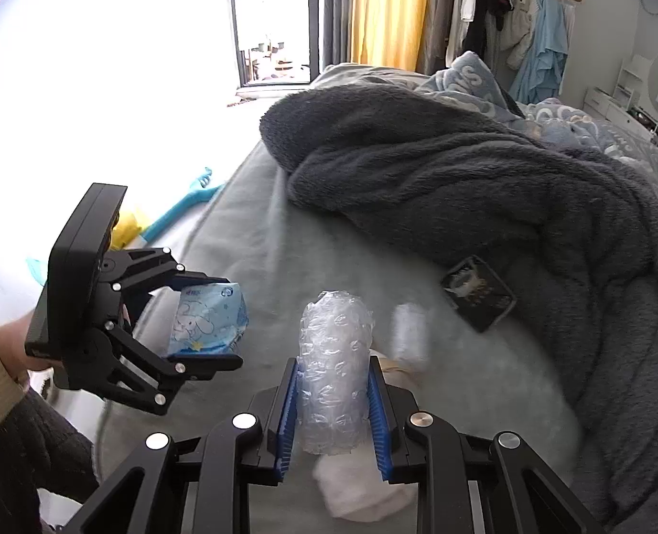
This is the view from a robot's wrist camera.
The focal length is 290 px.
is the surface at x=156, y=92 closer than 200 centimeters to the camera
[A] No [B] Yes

B

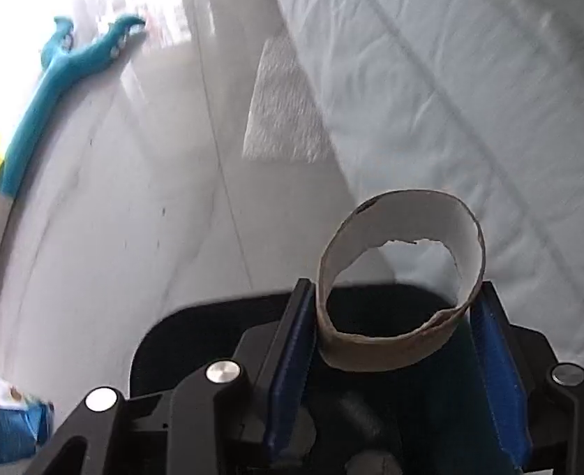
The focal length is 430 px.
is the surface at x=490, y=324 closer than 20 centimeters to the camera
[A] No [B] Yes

B

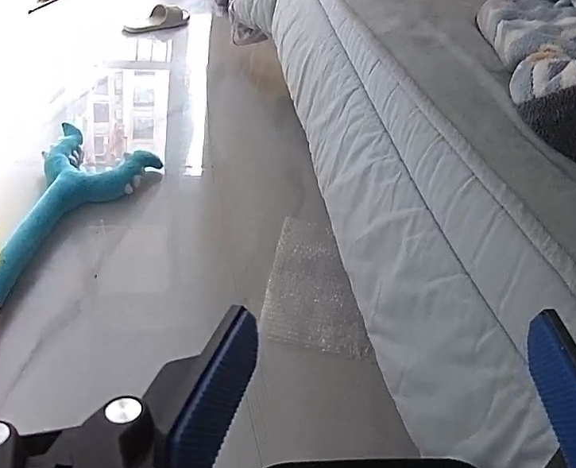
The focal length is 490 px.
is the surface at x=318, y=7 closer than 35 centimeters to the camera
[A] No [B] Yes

A

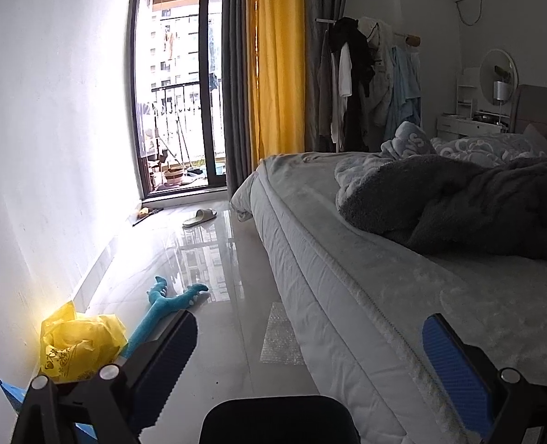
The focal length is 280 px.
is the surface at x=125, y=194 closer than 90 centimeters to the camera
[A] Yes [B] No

B

